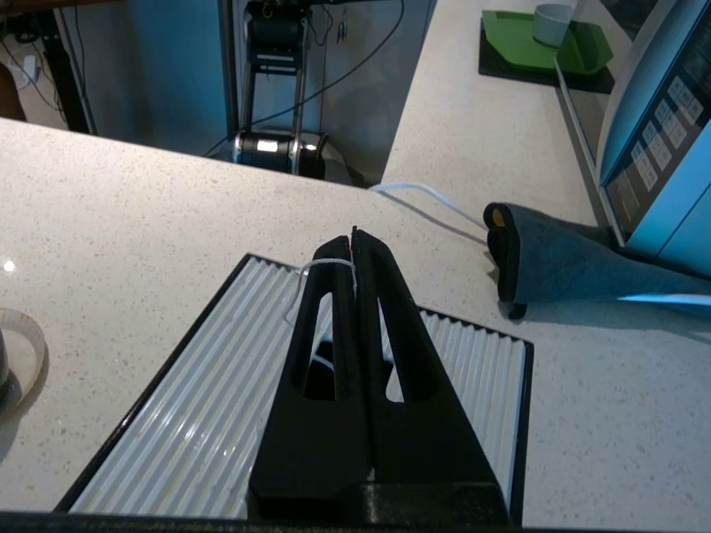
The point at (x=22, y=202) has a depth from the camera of 45 cm.
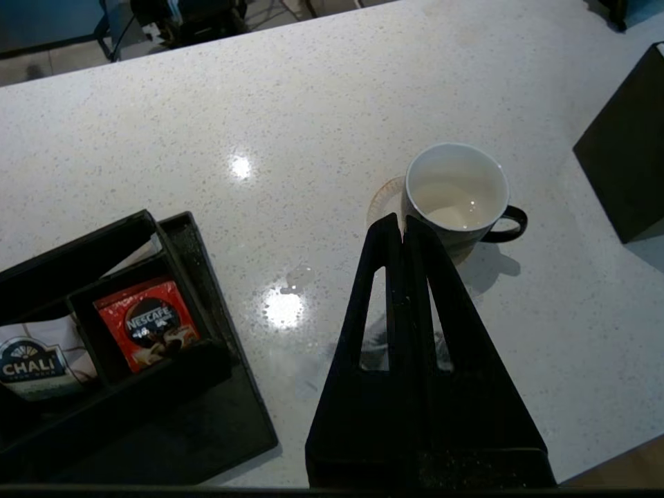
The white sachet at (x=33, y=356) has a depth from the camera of 35 cm.
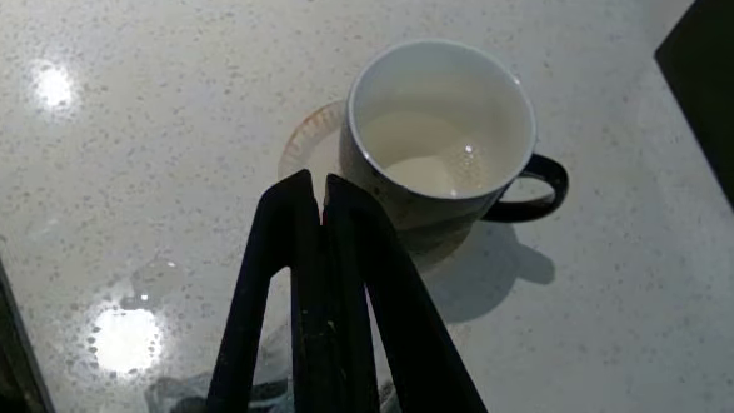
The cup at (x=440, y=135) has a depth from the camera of 44 cm.
